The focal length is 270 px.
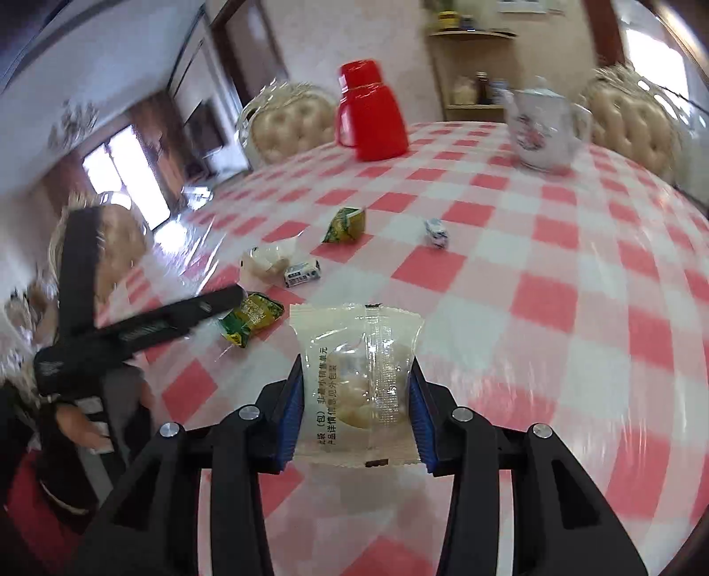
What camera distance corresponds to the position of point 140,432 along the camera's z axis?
0.420ft

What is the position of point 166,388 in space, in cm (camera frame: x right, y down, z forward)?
(-18.4, 9.1, 20.8)

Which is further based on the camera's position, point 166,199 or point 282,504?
point 166,199

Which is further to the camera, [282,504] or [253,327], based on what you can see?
[253,327]

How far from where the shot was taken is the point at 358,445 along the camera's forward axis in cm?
9.5

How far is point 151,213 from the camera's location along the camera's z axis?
144.05 inches

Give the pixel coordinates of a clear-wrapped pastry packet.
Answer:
[357,381]

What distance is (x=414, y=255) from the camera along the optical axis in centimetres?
26.2

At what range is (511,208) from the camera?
0.933ft

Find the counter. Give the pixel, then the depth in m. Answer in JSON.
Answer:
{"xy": [576, 309], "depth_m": 0.163}

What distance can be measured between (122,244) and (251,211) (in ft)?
2.869

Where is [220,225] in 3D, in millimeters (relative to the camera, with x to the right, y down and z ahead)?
(-271, -140, 491)

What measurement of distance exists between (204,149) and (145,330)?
434.4 centimetres

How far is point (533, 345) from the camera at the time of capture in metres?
0.157

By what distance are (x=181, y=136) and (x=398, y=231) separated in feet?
18.001

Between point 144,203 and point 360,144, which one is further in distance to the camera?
point 144,203

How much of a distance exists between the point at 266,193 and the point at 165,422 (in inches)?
20.01

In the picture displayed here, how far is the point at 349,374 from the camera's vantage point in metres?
0.106

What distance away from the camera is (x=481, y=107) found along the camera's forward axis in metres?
0.879
